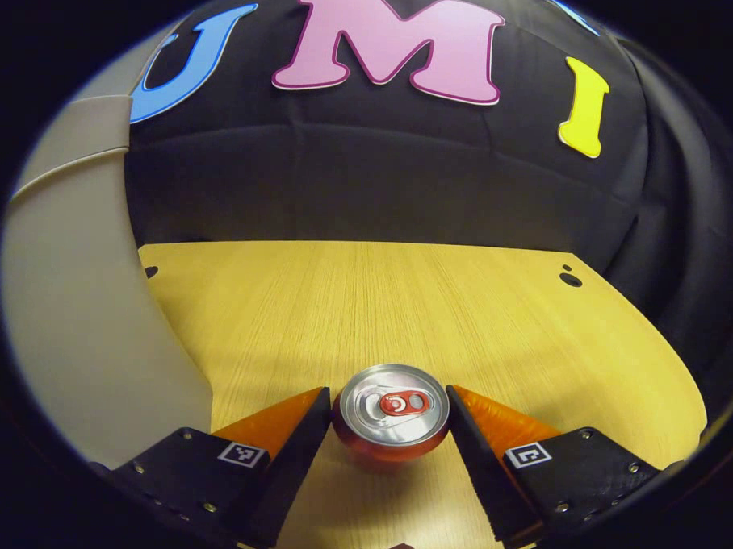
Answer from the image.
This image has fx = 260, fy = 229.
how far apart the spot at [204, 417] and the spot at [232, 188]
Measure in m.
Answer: 0.411 m
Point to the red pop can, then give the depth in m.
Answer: [392, 412], 0.111 m
